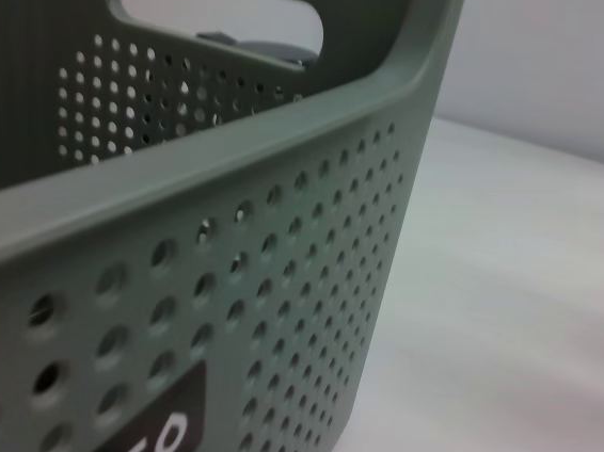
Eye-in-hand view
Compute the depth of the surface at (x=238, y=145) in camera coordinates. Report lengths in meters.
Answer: Its depth is about 0.093 meters.
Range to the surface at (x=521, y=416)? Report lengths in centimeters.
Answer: About 29.3 centimeters from the camera.
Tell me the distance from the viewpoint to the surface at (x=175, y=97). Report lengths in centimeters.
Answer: It's roughly 29.9 centimeters from the lens.
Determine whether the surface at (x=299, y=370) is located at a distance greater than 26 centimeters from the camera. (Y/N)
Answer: N
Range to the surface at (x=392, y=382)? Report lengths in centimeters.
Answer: Its depth is about 30.0 centimeters.
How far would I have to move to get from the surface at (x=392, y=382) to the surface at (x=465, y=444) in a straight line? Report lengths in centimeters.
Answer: Approximately 4.2 centimeters.
